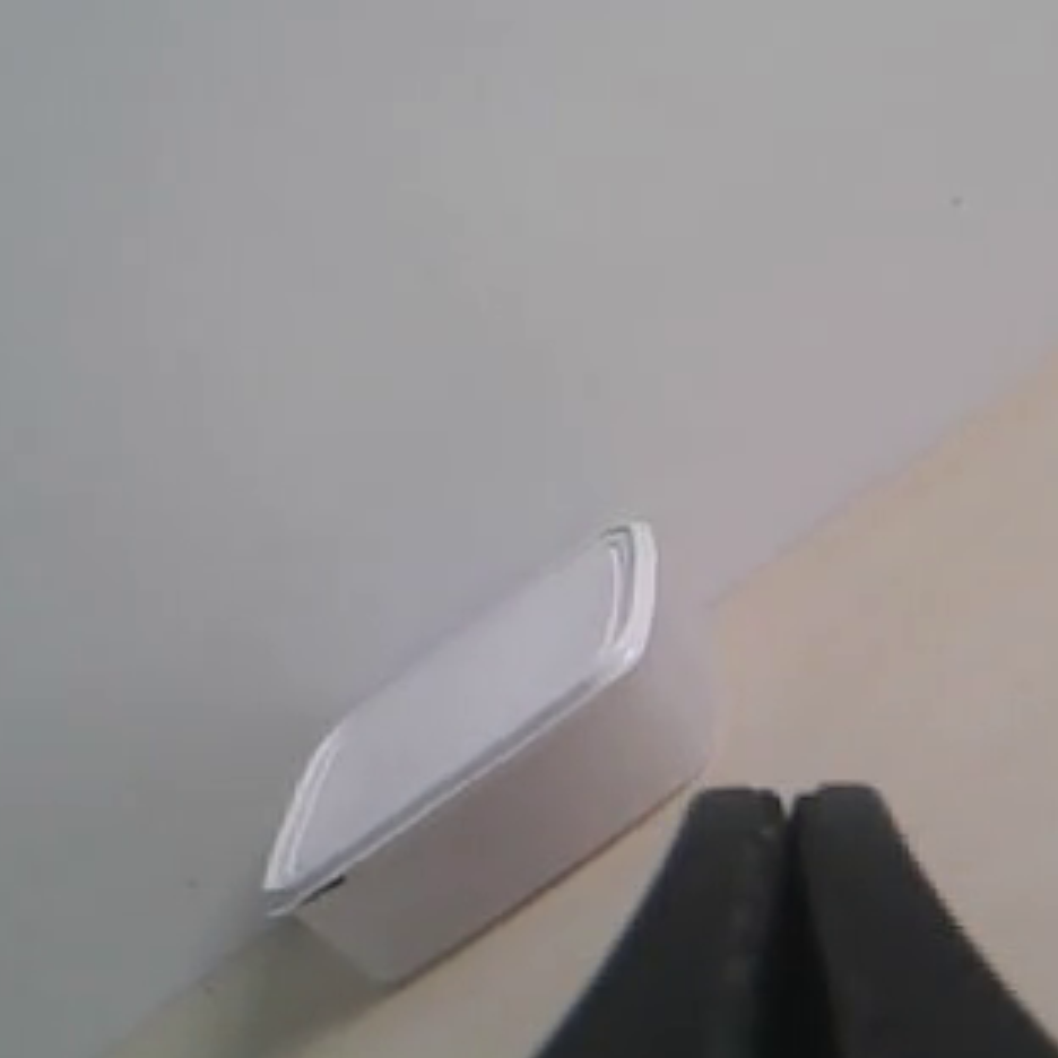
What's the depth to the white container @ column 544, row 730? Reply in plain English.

From the viewpoint of this photo, the white container @ column 544, row 730 is 599 mm away.

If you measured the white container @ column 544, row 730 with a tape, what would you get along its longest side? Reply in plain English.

The estimate for the length of the white container @ column 544, row 730 is 185 mm.

